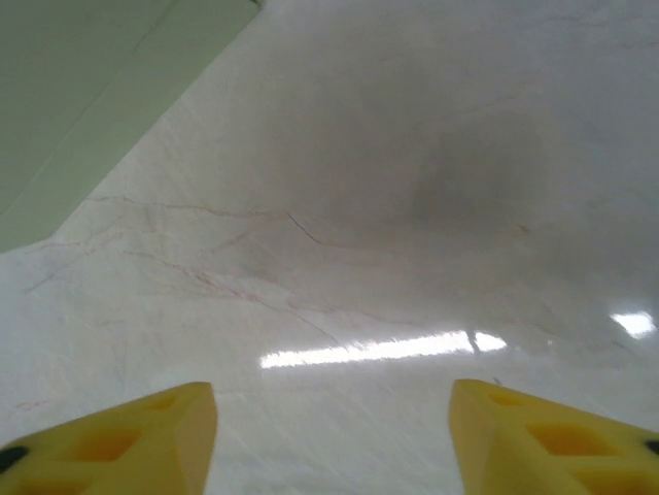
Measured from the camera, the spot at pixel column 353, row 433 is 15.7 cm away.
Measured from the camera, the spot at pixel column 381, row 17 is 12.3 cm away.
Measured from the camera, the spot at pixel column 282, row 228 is 14.9 cm away.
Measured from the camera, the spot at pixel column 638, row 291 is 11.4 cm away.
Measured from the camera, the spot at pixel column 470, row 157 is 12.2 cm away.
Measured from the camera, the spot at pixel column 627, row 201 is 11.1 cm away.
